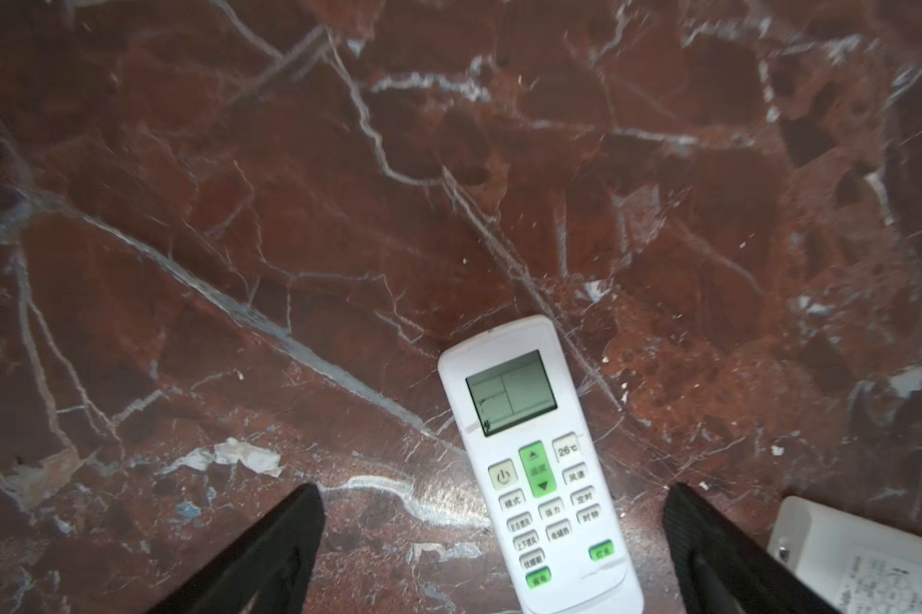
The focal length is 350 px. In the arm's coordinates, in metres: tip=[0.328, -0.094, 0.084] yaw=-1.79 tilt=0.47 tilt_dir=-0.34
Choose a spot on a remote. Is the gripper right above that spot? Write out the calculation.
Remote: at (534, 459)
Going straight down, the gripper lands at: (481, 429)
Error right in the picture ≈ 0.023 m
Error up in the picture ≈ -0.013 m
Picture right, in the arm's axes = (cos(yaw), sin(yaw)) = (cos(-1.79), sin(-1.79)) = (-0.217, -0.976)
Picture up, in the arm's axes = (-sin(yaw), cos(yaw)) = (0.976, -0.217)
Move = error right × picture right + error up × picture up = 0.023 × (-0.217, -0.976) + (-0.013) × (0.976, -0.217) = (-0.018, -0.020) m
New position = tip + move = (0.328, -0.094) + (-0.018, -0.020) = (0.310, -0.114) m
Distance to move = √((-0.018)² + (-0.020)²) = 0.027 m
Lined up (within 0.02 m)? 0.027 ≥ 0.02, so no
